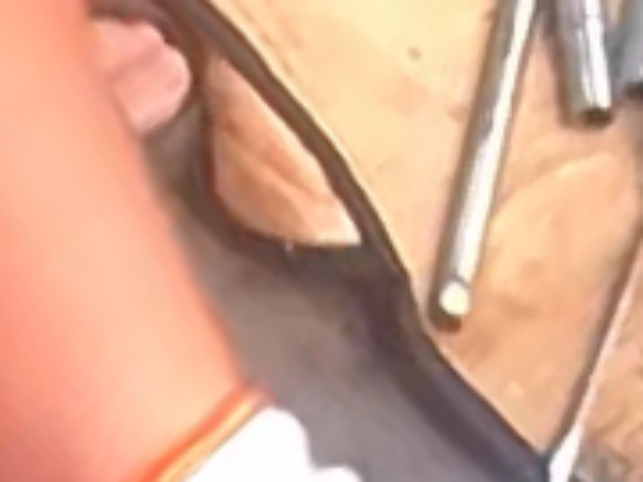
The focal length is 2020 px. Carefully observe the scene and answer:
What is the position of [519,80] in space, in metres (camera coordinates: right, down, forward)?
(0.080, -0.065, 0.809)

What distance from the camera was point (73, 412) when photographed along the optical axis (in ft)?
1.238

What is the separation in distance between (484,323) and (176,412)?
0.397 m

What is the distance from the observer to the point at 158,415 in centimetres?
37.8

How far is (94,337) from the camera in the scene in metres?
0.382

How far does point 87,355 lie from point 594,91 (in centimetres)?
46.1

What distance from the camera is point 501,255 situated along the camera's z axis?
2.545 ft

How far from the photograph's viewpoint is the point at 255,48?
31.83 inches

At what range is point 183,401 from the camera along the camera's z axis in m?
0.379

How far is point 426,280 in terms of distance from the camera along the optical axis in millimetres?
770

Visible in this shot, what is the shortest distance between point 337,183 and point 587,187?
9.8cm

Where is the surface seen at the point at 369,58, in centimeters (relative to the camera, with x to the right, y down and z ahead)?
(2.0, -7.4, 81.8)

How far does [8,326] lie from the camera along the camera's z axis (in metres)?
0.382

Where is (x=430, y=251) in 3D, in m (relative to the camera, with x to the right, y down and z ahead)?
(0.042, 0.004, 0.775)

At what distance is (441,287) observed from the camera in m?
0.766
